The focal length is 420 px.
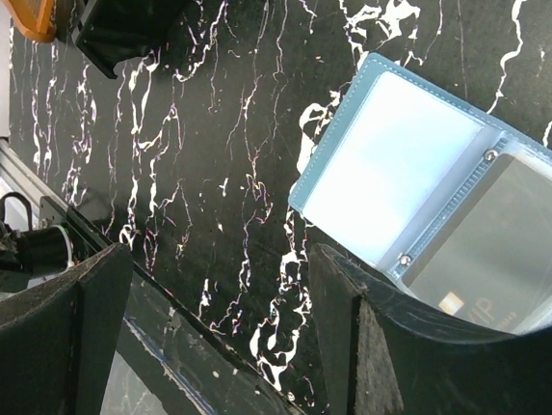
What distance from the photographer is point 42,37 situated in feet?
1.56

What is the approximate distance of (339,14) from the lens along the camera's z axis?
255 millimetres

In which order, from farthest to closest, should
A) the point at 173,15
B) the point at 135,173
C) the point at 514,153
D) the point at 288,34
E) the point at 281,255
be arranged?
the point at 135,173 > the point at 173,15 > the point at 281,255 > the point at 288,34 > the point at 514,153

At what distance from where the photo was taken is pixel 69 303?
0.09m

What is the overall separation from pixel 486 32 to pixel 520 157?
64mm

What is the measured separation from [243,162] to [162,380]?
264mm

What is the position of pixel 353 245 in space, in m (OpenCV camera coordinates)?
(0.044, 0.022, 0.250)

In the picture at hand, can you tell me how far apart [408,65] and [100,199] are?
37.4cm

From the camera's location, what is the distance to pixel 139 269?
17.47 inches

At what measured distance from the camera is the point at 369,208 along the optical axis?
240mm

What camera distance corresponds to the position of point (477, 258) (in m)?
0.21

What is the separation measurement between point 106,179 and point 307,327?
0.29m

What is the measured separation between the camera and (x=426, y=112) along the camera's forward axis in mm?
213

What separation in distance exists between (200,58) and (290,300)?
0.20 m

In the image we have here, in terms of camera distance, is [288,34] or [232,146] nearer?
[288,34]

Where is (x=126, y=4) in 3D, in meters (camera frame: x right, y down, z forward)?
(-0.111, -0.150, 0.297)

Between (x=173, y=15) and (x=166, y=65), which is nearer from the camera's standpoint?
(x=173, y=15)

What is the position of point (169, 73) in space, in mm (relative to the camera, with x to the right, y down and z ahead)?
(-96, -119, 363)

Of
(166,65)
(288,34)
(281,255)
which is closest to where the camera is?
(288,34)

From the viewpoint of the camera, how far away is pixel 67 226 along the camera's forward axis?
1.736 ft

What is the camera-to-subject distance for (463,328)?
74 millimetres

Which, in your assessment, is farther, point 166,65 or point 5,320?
point 166,65

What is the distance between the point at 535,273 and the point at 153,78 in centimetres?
33.0
